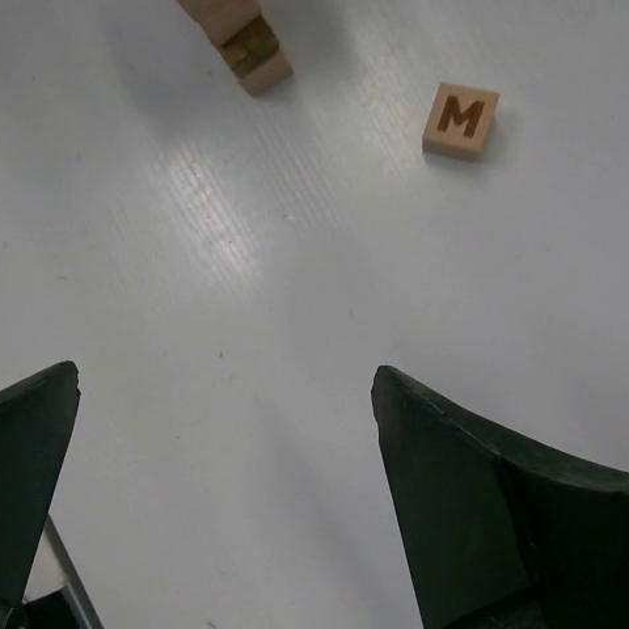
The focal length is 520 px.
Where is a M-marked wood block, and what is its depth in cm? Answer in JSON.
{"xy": [460, 118], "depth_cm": 26.0}
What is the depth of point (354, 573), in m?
0.325
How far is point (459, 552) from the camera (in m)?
0.089
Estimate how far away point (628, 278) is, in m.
0.264
